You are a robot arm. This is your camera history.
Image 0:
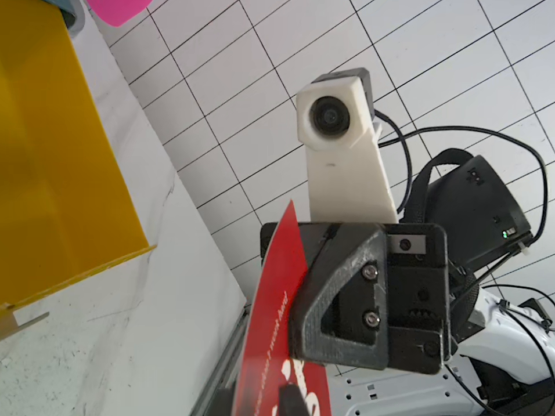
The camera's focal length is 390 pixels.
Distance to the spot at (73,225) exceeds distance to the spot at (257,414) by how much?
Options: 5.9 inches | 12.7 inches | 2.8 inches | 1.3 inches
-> 5.9 inches
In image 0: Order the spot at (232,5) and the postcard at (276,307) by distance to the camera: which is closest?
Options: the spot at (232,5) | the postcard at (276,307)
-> the postcard at (276,307)
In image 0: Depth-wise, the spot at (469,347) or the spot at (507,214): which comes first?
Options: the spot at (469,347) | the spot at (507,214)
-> the spot at (507,214)
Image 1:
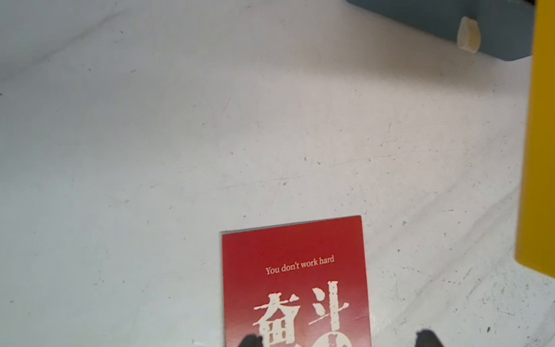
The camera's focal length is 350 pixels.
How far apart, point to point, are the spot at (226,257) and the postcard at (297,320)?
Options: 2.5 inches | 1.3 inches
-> 2.5 inches
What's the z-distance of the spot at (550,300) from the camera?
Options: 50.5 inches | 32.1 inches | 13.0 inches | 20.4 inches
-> 13.0 inches
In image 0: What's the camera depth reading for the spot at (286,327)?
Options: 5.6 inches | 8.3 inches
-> 5.6 inches
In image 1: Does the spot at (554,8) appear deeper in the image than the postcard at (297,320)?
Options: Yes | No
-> No
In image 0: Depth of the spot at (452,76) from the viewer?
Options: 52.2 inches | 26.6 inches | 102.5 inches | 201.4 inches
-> 26.6 inches
